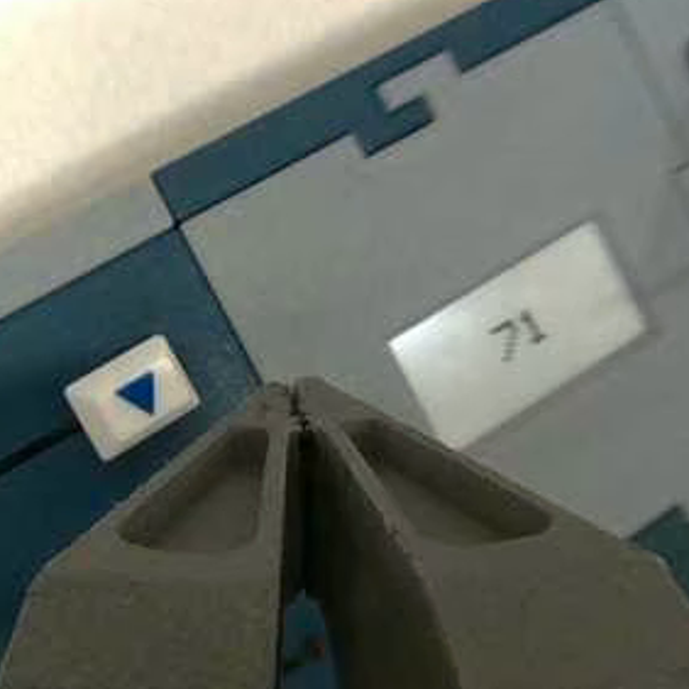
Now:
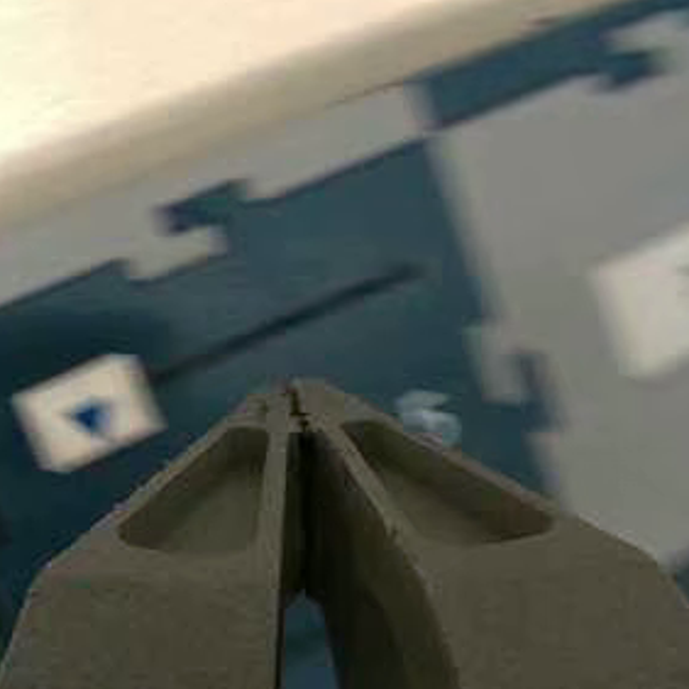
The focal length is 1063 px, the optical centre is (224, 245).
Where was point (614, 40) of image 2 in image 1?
[375, 96]
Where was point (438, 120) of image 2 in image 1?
[193, 208]
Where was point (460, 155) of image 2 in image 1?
[209, 239]
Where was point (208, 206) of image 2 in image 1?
out of view
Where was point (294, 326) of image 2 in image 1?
[48, 447]
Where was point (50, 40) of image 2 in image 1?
out of view
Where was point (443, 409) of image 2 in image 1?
hidden
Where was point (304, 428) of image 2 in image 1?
on the gripper
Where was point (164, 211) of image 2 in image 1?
out of view
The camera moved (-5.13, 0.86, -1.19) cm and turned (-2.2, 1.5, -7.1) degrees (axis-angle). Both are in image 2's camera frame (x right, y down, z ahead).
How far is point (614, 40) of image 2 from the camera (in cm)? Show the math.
Match in image 1: (375, 96)
Lens distortion: small
Without the rotation = (375, 96) rotated by (2.2, -1.5, 7.1) degrees = (367, 73)
Disparity in x = 367 - 614 = -247 px
Pixels from centre = 367 - 224 = 143 px
Depth = (focal length * move right - pixels from centre * move ahead) / disparity = (1063 * (-5.13) - 143 * (-1.19)) / (-247) = (-5453.19 - (-170.17)) / (-247) = -5283.02 / (-247) = 21.4 cm
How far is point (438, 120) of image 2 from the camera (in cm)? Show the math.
Match in image 1: (193, 208)
Lens distortion: small
Without the rotation = (193, 208) rotated by (2.2, -1.5, 7.1) degrees = (172, 162)
Disparity in x = 172 - 438 = -266 px
Pixels from centre = 172 - 224 = -52 px
Depth = (focal length * move right - pixels from centre * move ahead) / disparity = (1063 * (-5.13) - (-52) * (-1.19)) / (-266) = (-5453.19 - 61.88) / (-266) = -5515.07 / (-266) = 20.7 cm
